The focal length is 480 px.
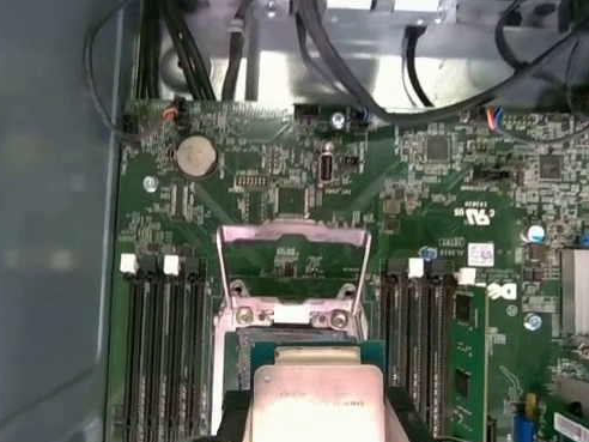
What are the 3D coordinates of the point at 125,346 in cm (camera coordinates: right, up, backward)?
(-8.4, -6.2, -23.4)

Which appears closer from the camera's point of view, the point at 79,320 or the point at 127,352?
the point at 79,320

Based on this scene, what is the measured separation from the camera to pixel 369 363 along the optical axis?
158mm

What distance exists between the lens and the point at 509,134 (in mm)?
234

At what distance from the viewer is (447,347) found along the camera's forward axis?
0.756ft

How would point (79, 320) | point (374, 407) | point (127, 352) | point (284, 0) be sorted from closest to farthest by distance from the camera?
1. point (374, 407)
2. point (79, 320)
3. point (127, 352)
4. point (284, 0)

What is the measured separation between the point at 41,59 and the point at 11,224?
2.38 inches

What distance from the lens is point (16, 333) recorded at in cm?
16.0

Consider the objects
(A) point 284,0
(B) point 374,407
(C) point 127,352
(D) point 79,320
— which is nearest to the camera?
(B) point 374,407

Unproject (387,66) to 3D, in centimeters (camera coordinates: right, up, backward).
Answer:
(5.1, 8.5, -26.1)

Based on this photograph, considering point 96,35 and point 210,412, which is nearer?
point 96,35

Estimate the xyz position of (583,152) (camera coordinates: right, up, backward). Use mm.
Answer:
(149, 35, -244)

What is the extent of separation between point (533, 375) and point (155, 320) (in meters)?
0.19

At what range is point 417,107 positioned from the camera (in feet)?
0.84

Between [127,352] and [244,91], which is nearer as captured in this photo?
[127,352]

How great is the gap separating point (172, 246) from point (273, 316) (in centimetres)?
6.2

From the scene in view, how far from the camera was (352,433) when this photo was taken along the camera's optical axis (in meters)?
0.15

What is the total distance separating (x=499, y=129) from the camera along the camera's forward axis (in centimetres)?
22.8

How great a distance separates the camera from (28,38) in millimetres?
157

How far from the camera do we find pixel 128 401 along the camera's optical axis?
231 mm

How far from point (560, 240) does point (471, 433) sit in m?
0.11

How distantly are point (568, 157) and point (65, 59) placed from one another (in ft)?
0.79

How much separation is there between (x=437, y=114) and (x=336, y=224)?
74mm
